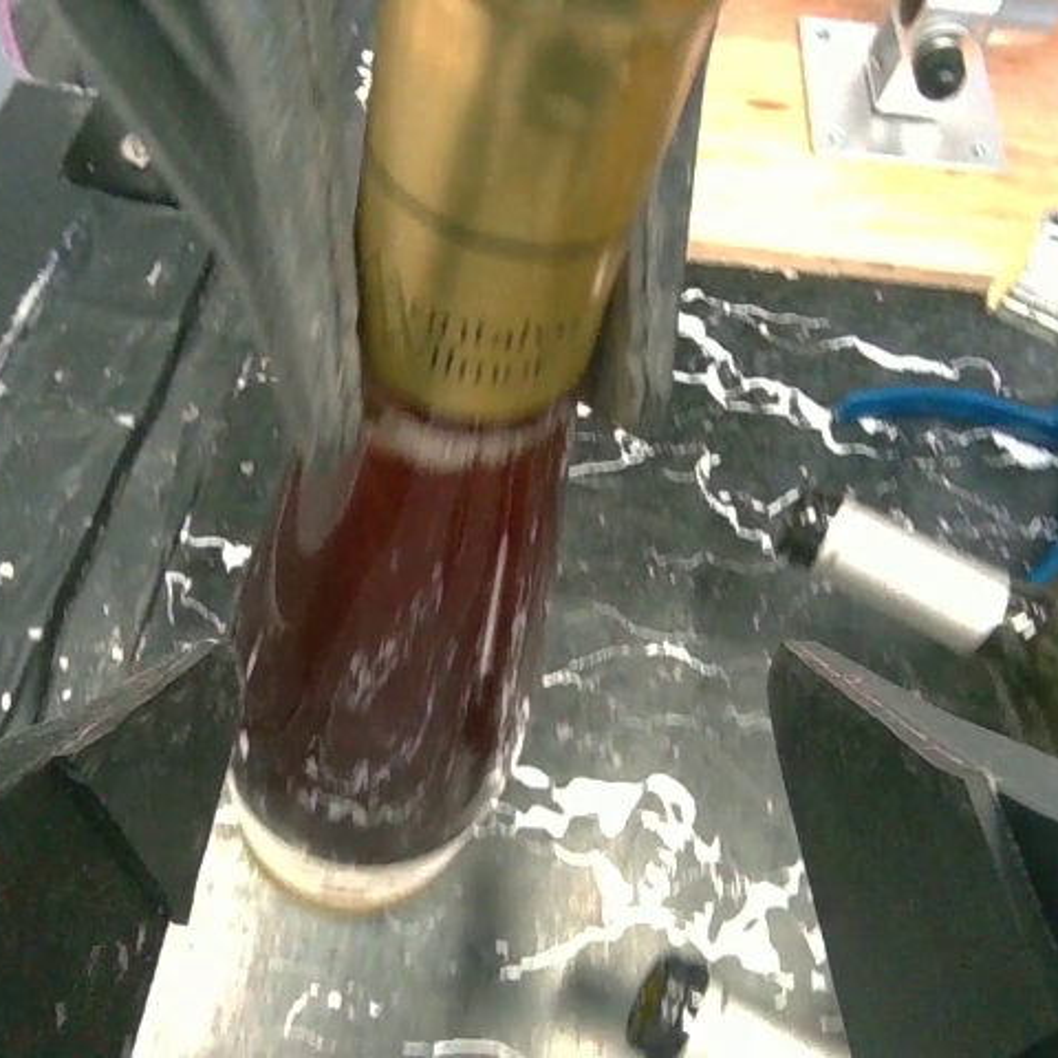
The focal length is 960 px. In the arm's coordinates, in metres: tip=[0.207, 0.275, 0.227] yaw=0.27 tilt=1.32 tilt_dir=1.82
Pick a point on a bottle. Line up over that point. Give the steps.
Bottle: pixel (530, 93)
Spot straight below the gripper: (443, 850)
Gap right in the image ≈ -0.006 m (as if seen from straight overhead; perspective puts the point's pixel right of the landing spot)
Gap up in the image ≈ 0.022 m
Image right, in the arm's axes = (cos(yaw), sin(yaw)) = (cos(0.27), sin(0.27)) = (0.964, 0.267)
Image up, in the arm's axes = (-sin(yaw), cos(yaw)) = (-0.267, 0.964)
Move = gap right × image right + gap up × image up = -0.006 × (0.964, 0.267) + 0.022 × (-0.267, 0.964) = (-0.012, 0.020) m
Goal = tip + move = (0.207, 0.275) + (-0.012, 0.020) = (0.195, 0.295) m
Distance to move = √((-0.012)² + 0.020²) = 0.023 m
Lined up already (within 0.02 m)? 0.023 ≥ 0.02, so no
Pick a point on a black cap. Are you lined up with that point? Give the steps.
Black cap: pixel (673, 990)
Spot straight below the gripper: (443, 850)
Gap right in the image ≈ 0.056 m
Gap up in the image ≈ -0.047 m
Image right, in the arm's axes = (cos(yaw), sin(yaw)) = (cos(0.27), sin(0.27)) = (0.964, 0.267)
Image up, in the arm's axes = (-sin(yaw), cos(yaw)) = (-0.267, 0.964)
Move = gap right × image right + gap up × image up = 0.056 × (0.964, 0.267) + (-0.047) × (-0.267, 0.964) = (0.067, -0.030) m
Goal = tip + move = (0.207, 0.275) + (0.067, -0.030) = (0.274, 0.245) m
Distance to move = √(0.067² + (-0.030)²) = 0.073 m
Lined up (within 0.02 m)? 0.073 ≥ 0.02, so no
